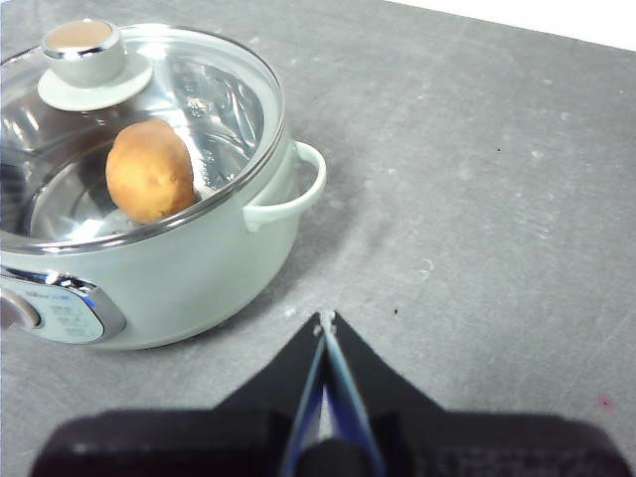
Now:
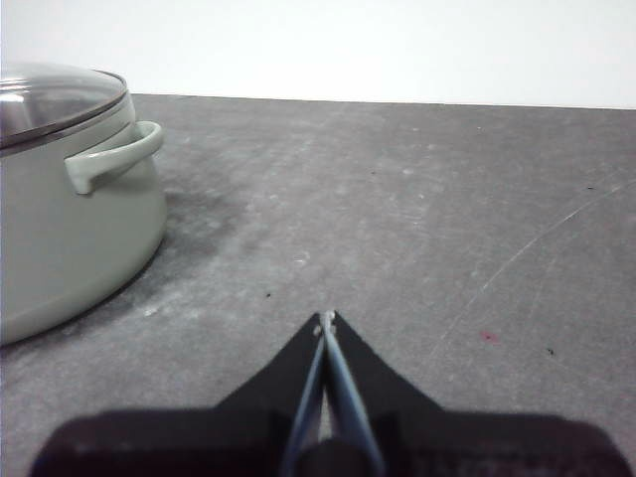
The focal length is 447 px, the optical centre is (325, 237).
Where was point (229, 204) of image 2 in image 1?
[347, 175]
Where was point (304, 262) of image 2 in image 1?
[428, 274]
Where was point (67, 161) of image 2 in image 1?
[244, 209]
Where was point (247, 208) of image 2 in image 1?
[367, 185]
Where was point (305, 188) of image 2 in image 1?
[425, 163]
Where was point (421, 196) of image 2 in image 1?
[550, 196]
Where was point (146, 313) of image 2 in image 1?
[287, 314]
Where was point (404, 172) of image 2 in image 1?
[533, 154]
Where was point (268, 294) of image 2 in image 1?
[395, 310]
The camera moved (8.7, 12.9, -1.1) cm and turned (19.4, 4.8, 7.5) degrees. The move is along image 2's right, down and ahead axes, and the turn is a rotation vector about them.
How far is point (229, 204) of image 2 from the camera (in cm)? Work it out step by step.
Same point in image 1: (347, 175)
Lens distortion: small
Corrected for the turn = (347, 175) rotated by (-19.4, -4.8, -7.5) degrees = (311, 328)
Shift in y = 328 - 204 = 124 px
Pixels from centre = 328 - 237 = 91 px
Depth = (focal length × move down - pixels from centre × move ahead) / shift = (447 × 12.9 - 91 × (-1.1)) / 124 = (5766.3 - (-100.1)) / 124 = 5866.4 / 124 = 47.3 cm
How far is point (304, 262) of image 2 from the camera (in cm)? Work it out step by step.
Same point in image 1: (428, 274)
Lens distortion: small
Corrected for the turn = (428, 274) rotated by (-19.4, -4.8, -7.5) degrees = (411, 422)
Shift in y = 422 - 262 = 160 px
Pixels from centre = 422 - 237 = 185 px
Depth = (focal length × move down - pixels from centre × move ahead) / shift = (447 × 12.9 - 185 × (-1.1)) / 160 = (5766.3 - (-203.5)) / 160 = 5969.8 / 160 = 37.3 cm
